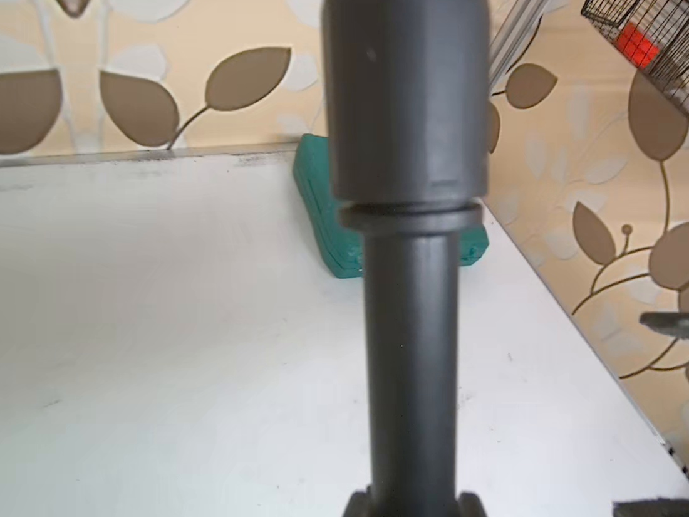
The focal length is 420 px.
[request] Which is closer to where the photo was taken from, the surface at (39, 69) or the surface at (532, 352)?
[reply] The surface at (39, 69)
[request] Figure out the depth difference between the surface at (276, 136) and the closer surface at (29, 340)
[reply] About 25.4 cm
[request] Checking: how far is the surface at (29, 340) from the surface at (276, 136)?
[reply] About 37.3 cm
[request] camera to the surface at (104, 217) distance pls
[reply] About 46.7 cm
[request] Are the camera and the surface at (267, 89) less than 20 cm apart?
[reply] No
[request] Using depth, how far is the surface at (39, 69) from the surface at (532, 352)?
[reply] About 61.3 cm
